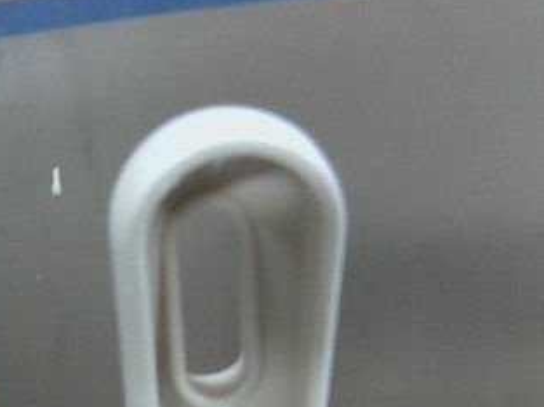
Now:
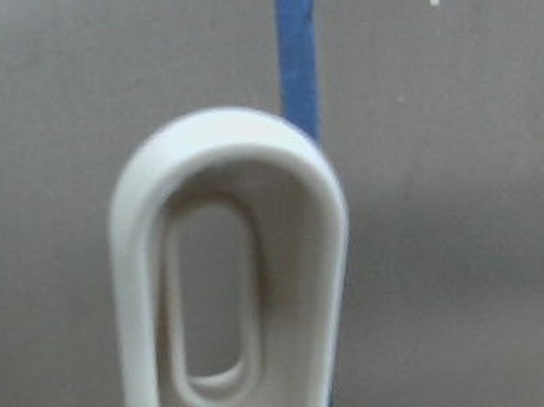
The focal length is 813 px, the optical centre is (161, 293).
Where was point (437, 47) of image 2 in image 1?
[69, 234]
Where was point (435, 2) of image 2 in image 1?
[62, 194]
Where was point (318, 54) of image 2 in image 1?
out of view
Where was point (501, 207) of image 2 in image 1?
hidden
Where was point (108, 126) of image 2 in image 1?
out of view
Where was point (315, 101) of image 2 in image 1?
out of view
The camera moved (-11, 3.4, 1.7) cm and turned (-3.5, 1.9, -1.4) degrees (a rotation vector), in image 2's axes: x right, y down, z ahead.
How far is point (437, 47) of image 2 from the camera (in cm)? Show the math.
Match in image 1: (69, 234)
Lens distortion: small
Corrected for the turn = (69, 234) rotated by (3.5, -1.9, 1.4) degrees = (43, 181)
Parallax in x = 43 - 437 = -394 px
Pixels from centre = 43 - 161 = -118 px
Depth = (focal length × move right - pixels from centre × move ahead) / parallax = (813 × (-11) - (-118) × 1.7) / (-394) = (-8943 - (-200.6)) / (-394) = -8742.4 / (-394) = 22.2 cm
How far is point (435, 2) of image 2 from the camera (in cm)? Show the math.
Match in image 1: (62, 194)
Lens distortion: small
Corrected for the turn = (62, 194) rotated by (3.5, -1.9, 1.4) degrees = (37, 140)
Parallax in x = 37 - 435 = -398 px
Pixels from centre = 37 - 161 = -124 px
Depth = (focal length × move right - pixels from centre × move ahead) / parallax = (813 × (-11) - (-124) × 1.7) / (-398) = (-8943 - (-210.8)) / (-398) = -8732.2 / (-398) = 21.9 cm
